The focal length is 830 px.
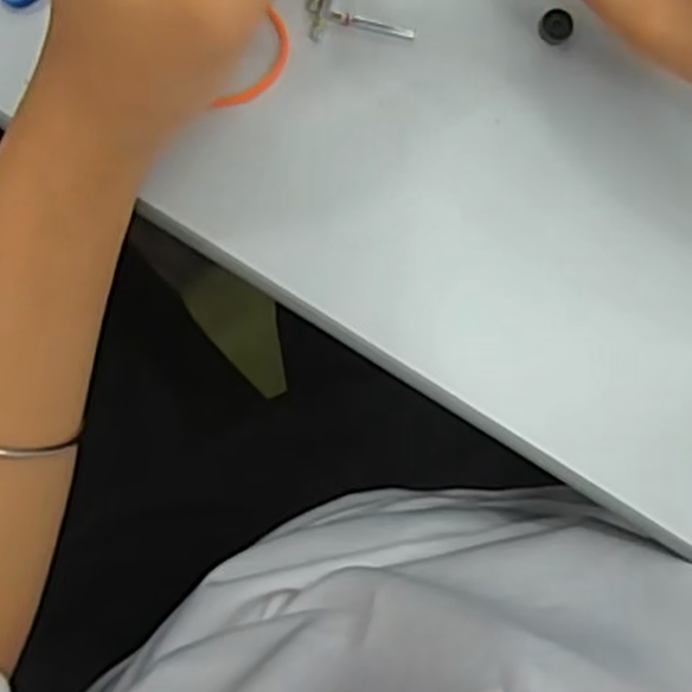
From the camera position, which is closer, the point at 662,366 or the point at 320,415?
the point at 662,366

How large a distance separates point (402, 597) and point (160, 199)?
0.588ft

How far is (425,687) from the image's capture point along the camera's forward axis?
0.288 m

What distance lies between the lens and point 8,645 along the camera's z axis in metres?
0.356

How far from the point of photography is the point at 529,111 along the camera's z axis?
0.291 metres

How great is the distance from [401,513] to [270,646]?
111 mm

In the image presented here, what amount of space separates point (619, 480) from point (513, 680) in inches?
3.21

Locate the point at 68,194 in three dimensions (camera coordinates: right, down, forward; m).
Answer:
(-0.079, -0.045, 0.252)

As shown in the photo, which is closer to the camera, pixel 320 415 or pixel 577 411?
pixel 577 411

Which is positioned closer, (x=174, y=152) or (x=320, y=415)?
(x=174, y=152)

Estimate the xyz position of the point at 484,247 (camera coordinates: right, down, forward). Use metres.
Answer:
(0.052, -0.037, 0.303)

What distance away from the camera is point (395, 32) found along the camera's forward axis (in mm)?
288

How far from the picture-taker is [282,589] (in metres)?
0.411

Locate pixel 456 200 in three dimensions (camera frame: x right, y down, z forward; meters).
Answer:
(0.041, -0.054, 0.300)

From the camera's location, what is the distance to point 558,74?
28.7cm

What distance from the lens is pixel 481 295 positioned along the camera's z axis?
0.306 m

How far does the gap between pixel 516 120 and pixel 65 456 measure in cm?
20.8

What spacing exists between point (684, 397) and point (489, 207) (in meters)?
0.102

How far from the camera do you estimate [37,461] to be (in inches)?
12.83

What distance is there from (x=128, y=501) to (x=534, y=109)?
34.3cm

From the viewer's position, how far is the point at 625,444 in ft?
1.005
